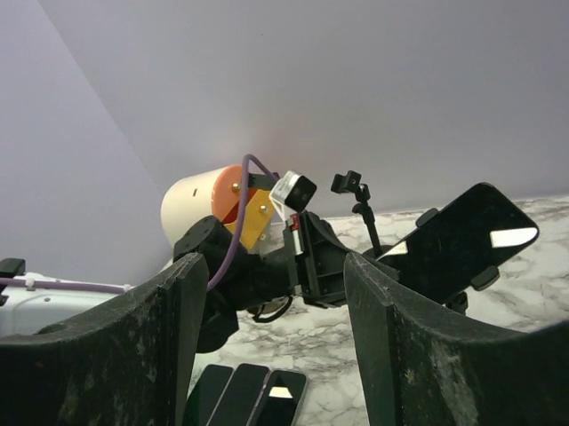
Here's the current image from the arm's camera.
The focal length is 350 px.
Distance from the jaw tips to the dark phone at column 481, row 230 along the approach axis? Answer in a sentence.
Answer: The forward offset of the dark phone at column 481, row 230 from the gripper's fingertips along the gripper's pointing direction is 10.7 centimetres.
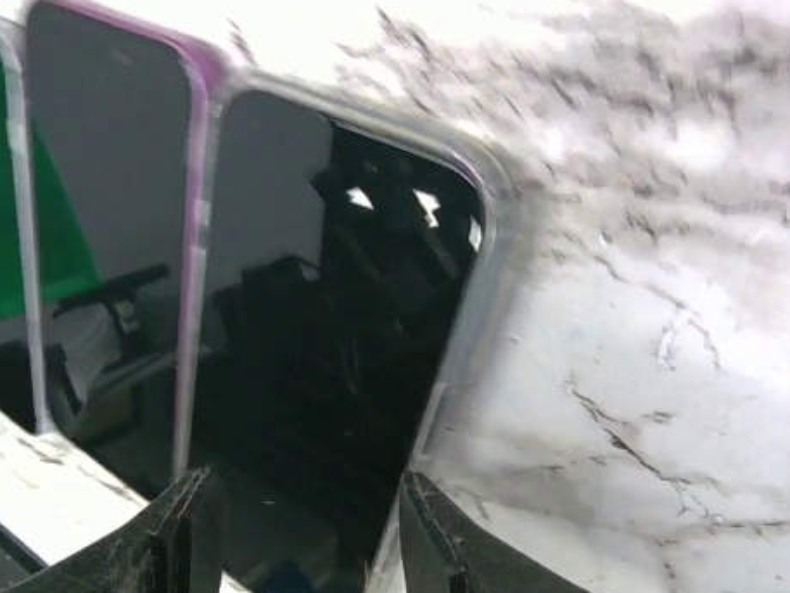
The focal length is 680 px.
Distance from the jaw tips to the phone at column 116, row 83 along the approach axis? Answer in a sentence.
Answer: The forward offset of the phone at column 116, row 83 from the gripper's fingertips along the gripper's pointing direction is 8.8 centimetres.
